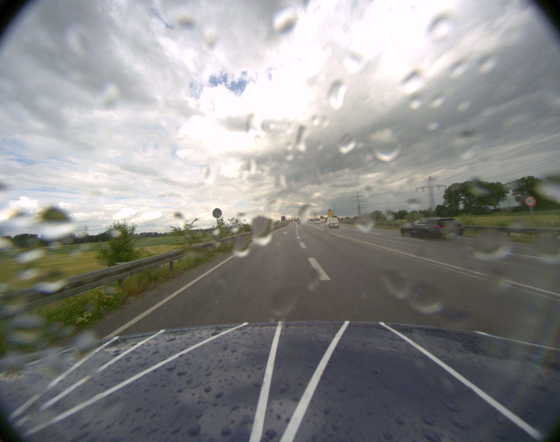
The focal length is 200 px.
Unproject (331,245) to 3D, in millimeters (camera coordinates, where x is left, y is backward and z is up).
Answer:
(-3202, -12607, -1398)

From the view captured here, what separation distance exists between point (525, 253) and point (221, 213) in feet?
46.8

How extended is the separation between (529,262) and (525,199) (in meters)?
7.53

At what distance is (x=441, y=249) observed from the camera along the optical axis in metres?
9.78

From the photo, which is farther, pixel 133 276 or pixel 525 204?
pixel 525 204

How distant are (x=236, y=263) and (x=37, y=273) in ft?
122

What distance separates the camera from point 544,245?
993 cm

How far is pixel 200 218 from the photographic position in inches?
1014

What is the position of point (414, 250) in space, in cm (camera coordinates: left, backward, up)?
(-667, -984, -135)

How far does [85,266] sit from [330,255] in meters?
37.4

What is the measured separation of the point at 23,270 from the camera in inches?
1221

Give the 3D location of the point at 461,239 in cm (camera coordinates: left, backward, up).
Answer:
(-990, -1079, -89)

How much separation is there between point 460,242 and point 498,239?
2.09 meters

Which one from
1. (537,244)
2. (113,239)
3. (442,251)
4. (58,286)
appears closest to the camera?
(442,251)

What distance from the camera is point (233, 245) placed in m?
12.8

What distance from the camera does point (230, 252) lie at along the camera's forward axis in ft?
35.8

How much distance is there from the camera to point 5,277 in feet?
83.7

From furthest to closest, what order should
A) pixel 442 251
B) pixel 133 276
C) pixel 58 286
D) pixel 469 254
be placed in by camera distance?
pixel 58 286
pixel 442 251
pixel 469 254
pixel 133 276

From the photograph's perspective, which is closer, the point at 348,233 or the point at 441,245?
the point at 441,245

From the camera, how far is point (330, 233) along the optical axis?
21736mm

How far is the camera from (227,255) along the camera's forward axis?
10.2m

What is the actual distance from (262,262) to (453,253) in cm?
838

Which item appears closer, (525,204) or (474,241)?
(474,241)
